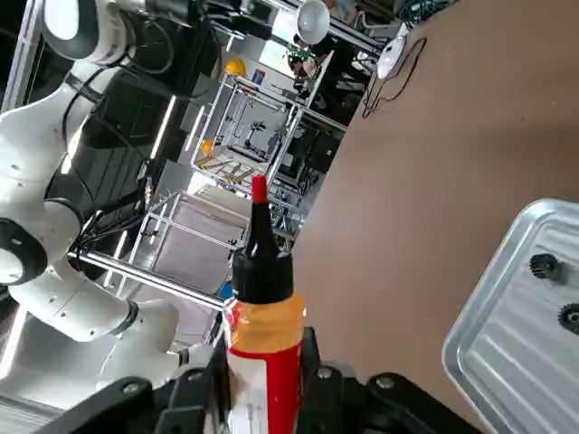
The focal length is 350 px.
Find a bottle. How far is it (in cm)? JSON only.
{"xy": [264, 312], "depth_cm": 11.5}
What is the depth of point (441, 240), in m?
0.480
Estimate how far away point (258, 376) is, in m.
0.115
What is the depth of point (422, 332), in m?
0.437
